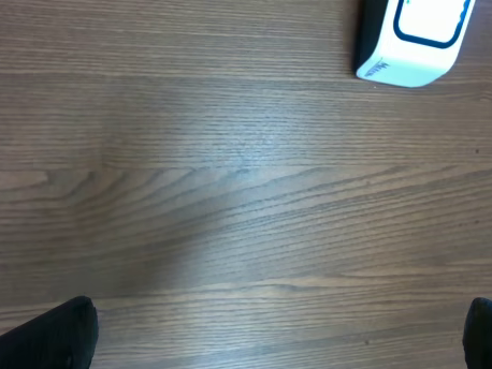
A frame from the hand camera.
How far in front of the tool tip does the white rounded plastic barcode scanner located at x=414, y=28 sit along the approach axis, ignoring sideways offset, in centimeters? 29.0 centimeters
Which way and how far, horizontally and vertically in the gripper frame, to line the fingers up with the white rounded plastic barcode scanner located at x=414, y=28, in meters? Right by 0.130 meters, up by 0.069 meters
